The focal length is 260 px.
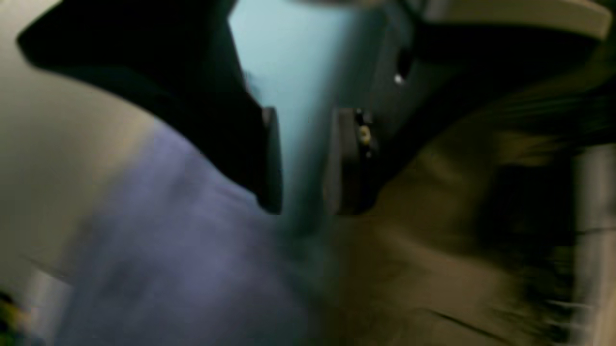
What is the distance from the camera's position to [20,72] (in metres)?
0.554

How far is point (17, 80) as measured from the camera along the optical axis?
0.550 meters

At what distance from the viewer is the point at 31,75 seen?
1.862 feet

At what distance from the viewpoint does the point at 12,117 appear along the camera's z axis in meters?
0.547

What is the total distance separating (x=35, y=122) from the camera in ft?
1.878

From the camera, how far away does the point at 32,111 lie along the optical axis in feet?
1.874

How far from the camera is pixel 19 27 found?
1.755ft
